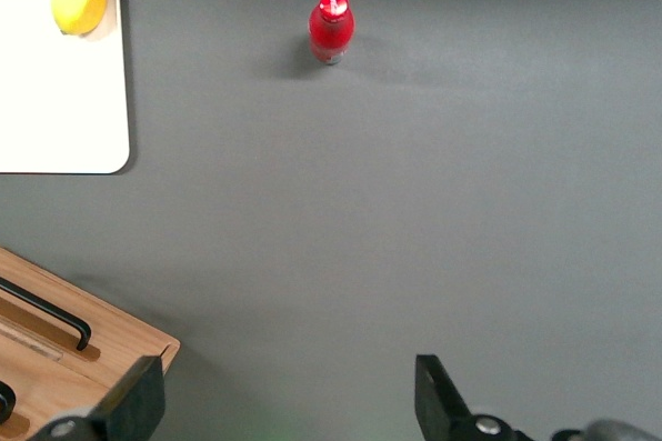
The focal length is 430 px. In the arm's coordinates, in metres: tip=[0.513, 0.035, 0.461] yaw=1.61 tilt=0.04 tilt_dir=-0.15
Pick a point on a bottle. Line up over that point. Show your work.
Bottle: at (332, 23)
Where the gripper would land: (308, 198)
Error right in the image: about 0.033 m
Error up in the image: about 0.200 m
Image right, in the arm's axes = (cos(yaw), sin(yaw)) = (cos(1.61), sin(1.61)) = (-0.039, 0.999)
Image up, in the arm's axes = (-sin(yaw), cos(yaw)) = (-0.999, -0.039)
Move = error right * image right + error up * image up = 0.033 * (-0.039, 0.999) + 0.200 * (-0.999, -0.039) = (-0.201, 0.025) m
New position = tip + move = (0.513, 0.035) + (-0.201, 0.025) = (0.312, 0.060) m
Length of the move = sqrt((-0.201)^2 + 0.025^2) = 0.203 m
Lined up already (within 0.02 m)? 0.203 >= 0.02, so no
